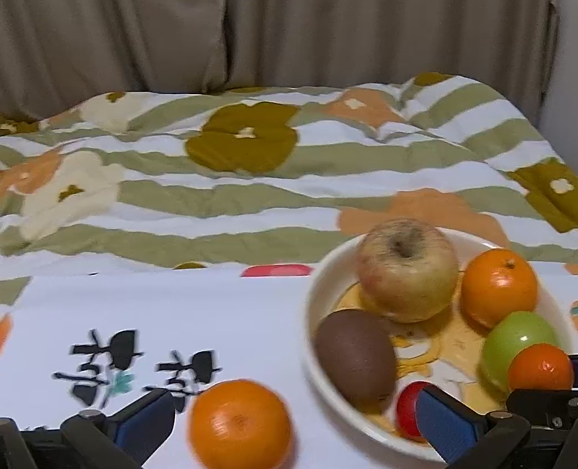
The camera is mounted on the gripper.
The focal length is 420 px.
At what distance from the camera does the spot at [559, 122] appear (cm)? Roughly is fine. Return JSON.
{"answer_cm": 111}

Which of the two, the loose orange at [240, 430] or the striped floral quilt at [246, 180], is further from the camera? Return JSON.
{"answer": "striped floral quilt"}

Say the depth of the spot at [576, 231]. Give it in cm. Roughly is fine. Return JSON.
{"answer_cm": 64}

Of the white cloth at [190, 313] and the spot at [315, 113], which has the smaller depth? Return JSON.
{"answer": "white cloth at [190, 313]"}

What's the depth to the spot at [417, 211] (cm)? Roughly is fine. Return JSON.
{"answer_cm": 70}

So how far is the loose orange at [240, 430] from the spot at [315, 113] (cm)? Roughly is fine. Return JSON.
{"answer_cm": 79}

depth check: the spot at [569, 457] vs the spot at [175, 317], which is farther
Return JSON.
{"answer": "spot at [175, 317]"}

